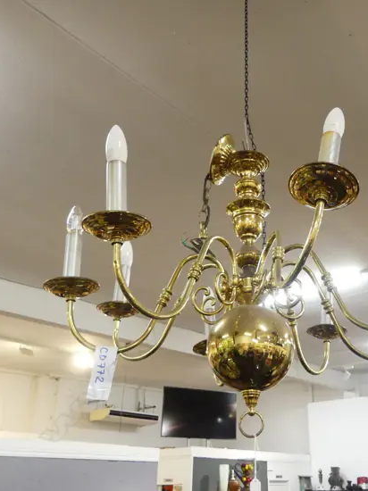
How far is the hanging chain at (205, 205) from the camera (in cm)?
125.9
